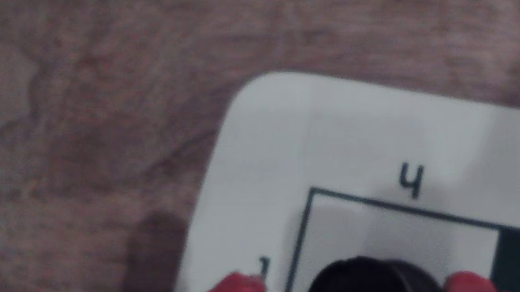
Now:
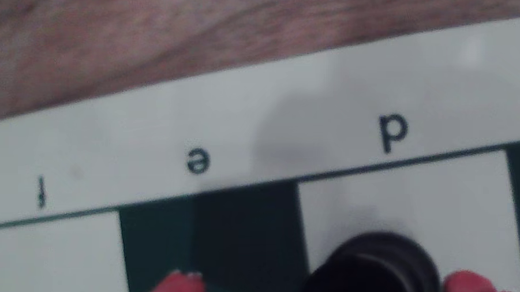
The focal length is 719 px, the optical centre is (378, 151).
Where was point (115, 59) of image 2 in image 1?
out of view
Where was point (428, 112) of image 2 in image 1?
out of view
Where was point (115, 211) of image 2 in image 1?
out of view
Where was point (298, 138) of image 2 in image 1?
out of view
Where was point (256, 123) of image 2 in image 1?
out of view
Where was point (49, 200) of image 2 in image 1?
out of view
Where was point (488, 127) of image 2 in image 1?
out of view
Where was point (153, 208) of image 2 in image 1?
out of view
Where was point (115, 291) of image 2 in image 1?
out of view
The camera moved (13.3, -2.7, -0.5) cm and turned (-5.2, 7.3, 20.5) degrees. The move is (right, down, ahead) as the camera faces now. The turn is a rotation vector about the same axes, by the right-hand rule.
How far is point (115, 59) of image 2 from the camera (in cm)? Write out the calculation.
In image 1: out of view, so can't triangulate
Depth ~ 13.7 cm
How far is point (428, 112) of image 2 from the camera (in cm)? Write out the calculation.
In image 1: out of view, so can't triangulate
Depth ~ 12.7 cm
